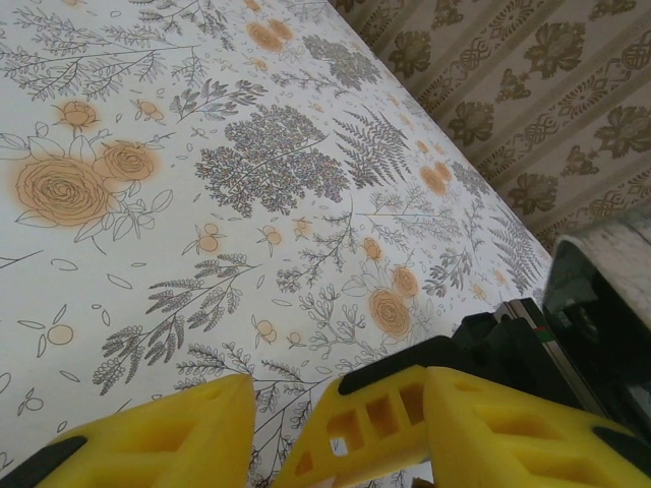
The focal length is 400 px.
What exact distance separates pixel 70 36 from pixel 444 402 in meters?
0.312

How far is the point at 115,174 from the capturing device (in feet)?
0.734

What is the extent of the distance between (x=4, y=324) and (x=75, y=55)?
18.3cm

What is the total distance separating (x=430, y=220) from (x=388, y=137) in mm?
112

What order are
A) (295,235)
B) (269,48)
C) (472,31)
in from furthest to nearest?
1. (472,31)
2. (269,48)
3. (295,235)

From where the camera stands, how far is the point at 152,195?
23.1 centimetres

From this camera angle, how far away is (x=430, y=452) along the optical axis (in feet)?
0.275

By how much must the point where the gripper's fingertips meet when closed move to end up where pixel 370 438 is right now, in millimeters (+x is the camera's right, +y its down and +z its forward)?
(10, 19, 15)

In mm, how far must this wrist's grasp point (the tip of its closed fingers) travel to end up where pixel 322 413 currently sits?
28

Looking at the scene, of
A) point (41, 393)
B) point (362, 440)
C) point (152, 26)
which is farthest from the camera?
point (152, 26)

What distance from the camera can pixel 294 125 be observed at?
35.3cm

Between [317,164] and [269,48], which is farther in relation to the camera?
[269,48]

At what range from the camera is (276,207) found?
285 mm

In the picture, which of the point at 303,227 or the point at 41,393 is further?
the point at 303,227

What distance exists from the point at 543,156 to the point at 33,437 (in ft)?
2.035

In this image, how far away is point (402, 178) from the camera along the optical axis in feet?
1.372

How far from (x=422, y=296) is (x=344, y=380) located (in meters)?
0.224

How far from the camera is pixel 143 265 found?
0.206m

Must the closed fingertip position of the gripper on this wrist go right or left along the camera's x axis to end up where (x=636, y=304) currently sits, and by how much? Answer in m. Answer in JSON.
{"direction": "right", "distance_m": 0.050}

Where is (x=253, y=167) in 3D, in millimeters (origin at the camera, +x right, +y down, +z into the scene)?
(-56, -58, 294)

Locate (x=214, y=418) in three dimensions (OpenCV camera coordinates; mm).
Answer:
(-20, 31, 70)

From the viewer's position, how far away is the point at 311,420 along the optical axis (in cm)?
11.7

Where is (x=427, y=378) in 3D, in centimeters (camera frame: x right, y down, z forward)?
(2.1, 2.9, 8.6)

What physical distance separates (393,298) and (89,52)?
0.895ft

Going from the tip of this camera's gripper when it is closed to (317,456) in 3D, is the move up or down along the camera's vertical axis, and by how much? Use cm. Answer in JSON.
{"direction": "down", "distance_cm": 2.5}

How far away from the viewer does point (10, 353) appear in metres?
0.156
